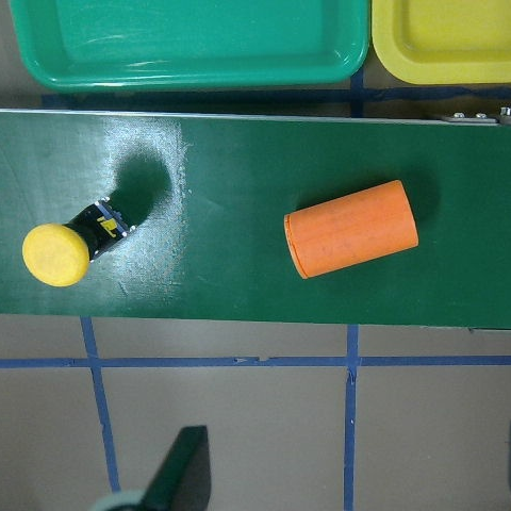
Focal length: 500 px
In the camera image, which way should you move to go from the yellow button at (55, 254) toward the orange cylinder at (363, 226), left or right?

right

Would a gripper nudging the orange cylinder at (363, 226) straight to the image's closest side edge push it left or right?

right

